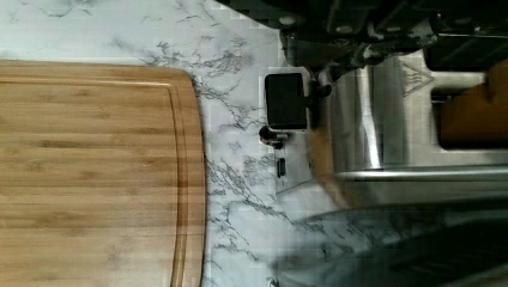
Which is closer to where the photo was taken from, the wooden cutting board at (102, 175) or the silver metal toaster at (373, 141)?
The silver metal toaster.
